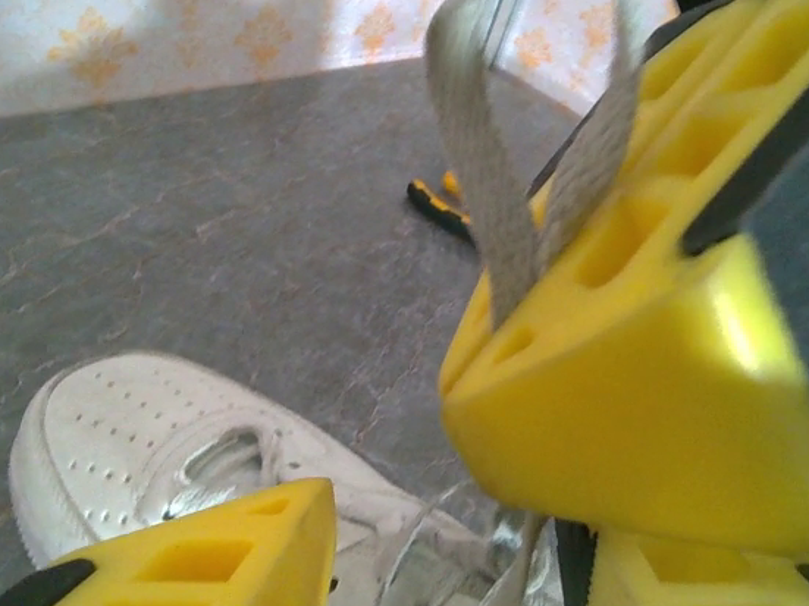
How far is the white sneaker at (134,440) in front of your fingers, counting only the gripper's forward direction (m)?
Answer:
0.069m.
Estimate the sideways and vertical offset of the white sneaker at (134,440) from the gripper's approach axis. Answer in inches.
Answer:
Left 3.8in, down 1.9in.
